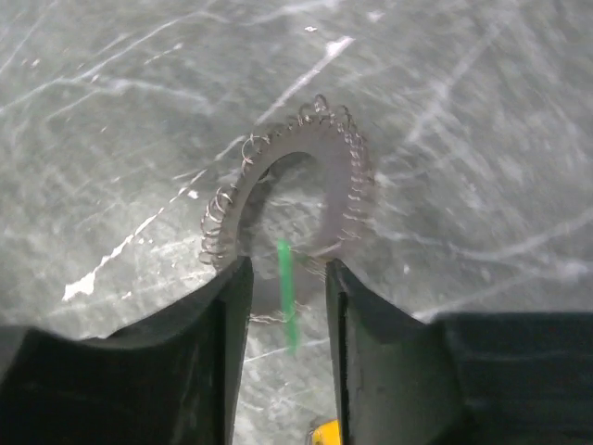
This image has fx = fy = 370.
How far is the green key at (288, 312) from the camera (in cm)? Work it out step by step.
Actual size ≈ 8.6 cm
Edge pixels: (283, 240), (292, 353)
Apparent size = √((292 - 283)² + (353 - 240)²) = 113 px
Depth = focal length · actual size / apparent size = 370 · 8.6 / 113 = 28.2 cm
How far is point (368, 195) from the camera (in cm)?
27.3
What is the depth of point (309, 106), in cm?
28.5
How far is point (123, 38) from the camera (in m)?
0.320
